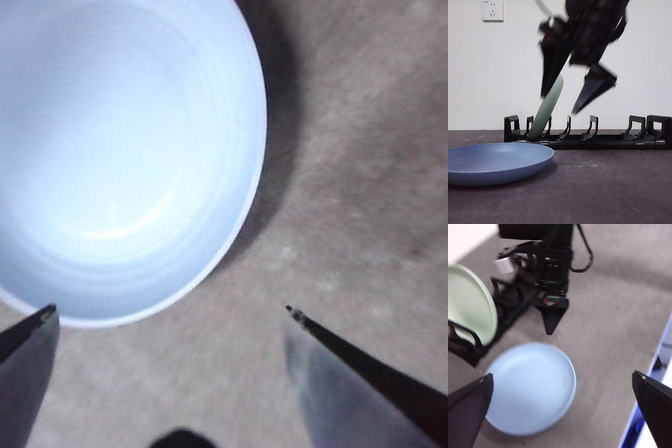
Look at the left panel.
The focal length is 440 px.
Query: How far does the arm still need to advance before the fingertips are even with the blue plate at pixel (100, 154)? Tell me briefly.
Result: Something like 0.130 meters.
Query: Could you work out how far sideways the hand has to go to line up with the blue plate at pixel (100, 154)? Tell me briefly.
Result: Estimate: 0.042 meters left.
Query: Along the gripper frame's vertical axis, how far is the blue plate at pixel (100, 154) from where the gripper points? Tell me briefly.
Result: Offset is 0.023 meters up.
